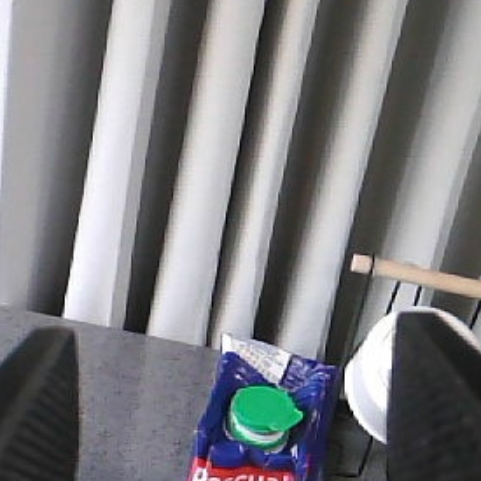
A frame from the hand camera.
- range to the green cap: 410 millimeters
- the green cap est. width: 32 millimeters
